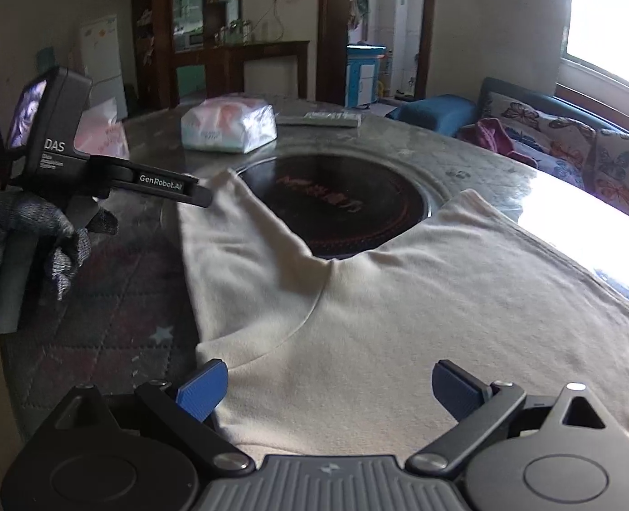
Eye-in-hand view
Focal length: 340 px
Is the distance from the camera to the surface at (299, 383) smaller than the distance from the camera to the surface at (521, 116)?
Yes.
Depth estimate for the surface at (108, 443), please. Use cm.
5.2
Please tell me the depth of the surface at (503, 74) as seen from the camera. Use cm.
152.6
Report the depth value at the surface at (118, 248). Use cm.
28.9
